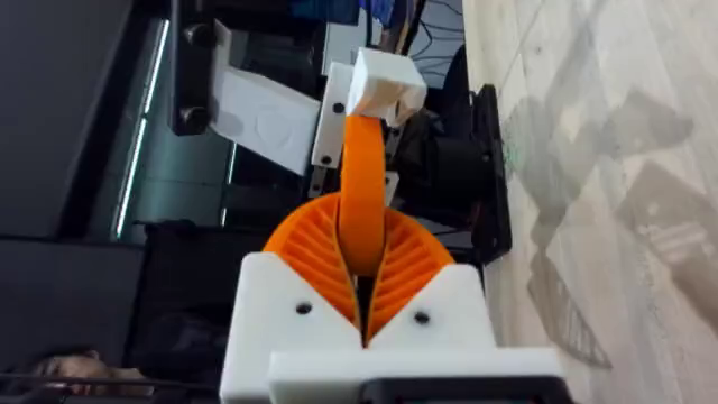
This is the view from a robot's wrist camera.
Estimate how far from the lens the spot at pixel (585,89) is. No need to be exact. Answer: It's roughly 0.31 m from the lens.
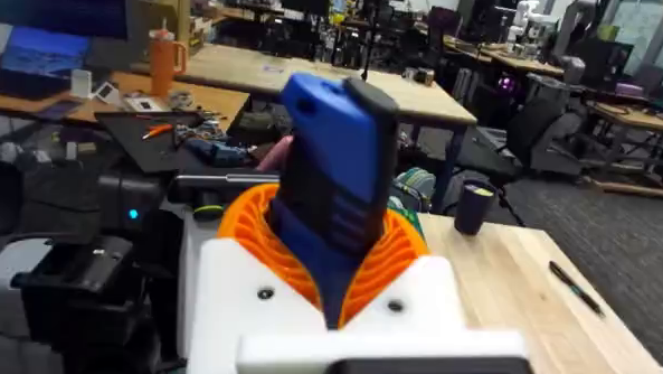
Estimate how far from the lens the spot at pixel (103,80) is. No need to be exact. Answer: It's roughly 1.60 m from the lens.
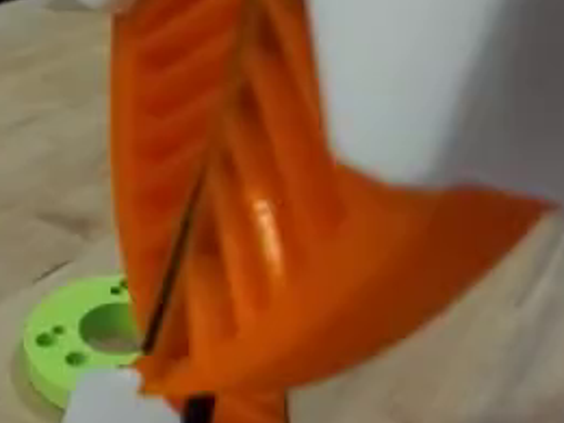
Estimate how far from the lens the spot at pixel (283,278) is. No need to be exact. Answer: It's roughly 0.11 m from the lens.
